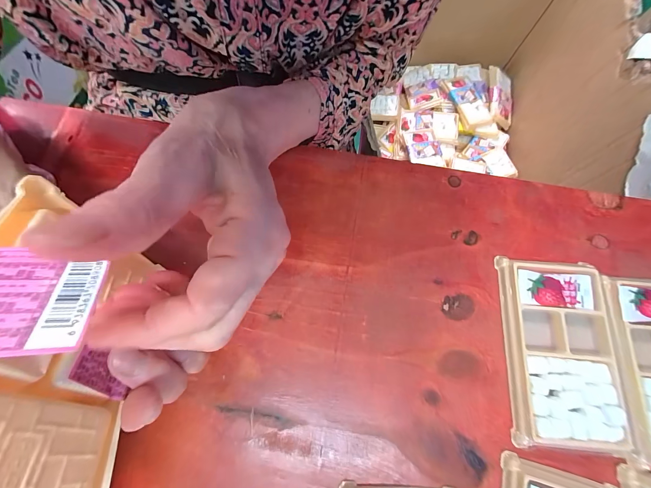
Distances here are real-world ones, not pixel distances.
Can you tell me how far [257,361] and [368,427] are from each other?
95 millimetres

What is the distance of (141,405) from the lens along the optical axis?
119 millimetres

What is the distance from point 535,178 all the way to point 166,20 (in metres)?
0.675

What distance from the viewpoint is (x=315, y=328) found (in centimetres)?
21.9

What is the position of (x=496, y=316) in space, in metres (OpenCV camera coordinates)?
(0.139, 0.059, 0.225)

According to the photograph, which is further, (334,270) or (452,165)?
(452,165)

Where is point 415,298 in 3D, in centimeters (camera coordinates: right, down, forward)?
(7.5, 4.5, 22.8)

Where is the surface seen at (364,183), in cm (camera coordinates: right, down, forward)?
(3.6, -5.7, 25.7)

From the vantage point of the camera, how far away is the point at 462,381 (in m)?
0.211

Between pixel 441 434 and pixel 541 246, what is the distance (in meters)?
0.176

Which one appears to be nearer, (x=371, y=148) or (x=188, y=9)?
(x=188, y=9)

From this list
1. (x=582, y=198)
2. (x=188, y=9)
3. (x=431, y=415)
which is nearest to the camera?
(x=188, y=9)

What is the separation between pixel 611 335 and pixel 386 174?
0.218 meters

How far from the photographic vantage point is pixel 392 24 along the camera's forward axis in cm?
20.7

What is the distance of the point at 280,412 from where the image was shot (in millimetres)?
202

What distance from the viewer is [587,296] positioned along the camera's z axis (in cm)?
22.1

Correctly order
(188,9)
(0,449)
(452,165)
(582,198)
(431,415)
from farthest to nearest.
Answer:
(452,165) → (582,198) → (431,415) → (188,9) → (0,449)

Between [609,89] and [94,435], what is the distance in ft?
2.444

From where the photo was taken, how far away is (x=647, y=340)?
0.223 metres

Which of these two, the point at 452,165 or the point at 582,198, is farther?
the point at 452,165

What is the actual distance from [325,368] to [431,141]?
558 millimetres

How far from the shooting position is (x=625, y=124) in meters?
0.412

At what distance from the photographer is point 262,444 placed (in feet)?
0.643
